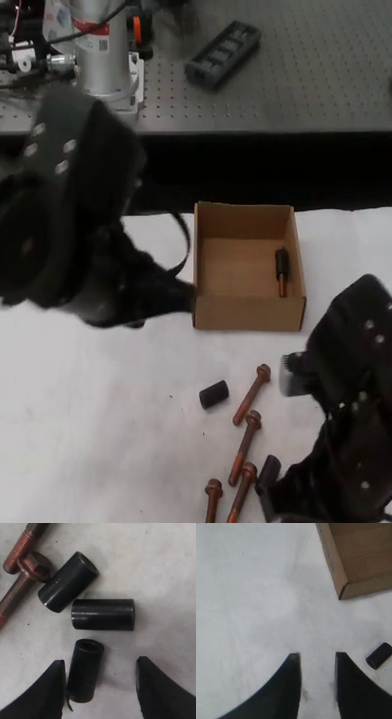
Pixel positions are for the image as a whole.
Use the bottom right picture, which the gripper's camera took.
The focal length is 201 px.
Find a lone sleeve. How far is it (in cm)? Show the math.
Location: (380, 656)
Edges: (369, 665), (390, 645)
Size in the image = sqrt((390 - 369)^2 + (665 - 645)^2) = 29 px
Physical size: about 3.7 cm
Depth = focal length * physical size / size in the image = 201 * 3.7 / 29 = 25.6 cm
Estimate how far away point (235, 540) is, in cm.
31.4
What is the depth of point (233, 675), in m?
0.248
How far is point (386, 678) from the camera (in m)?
0.260
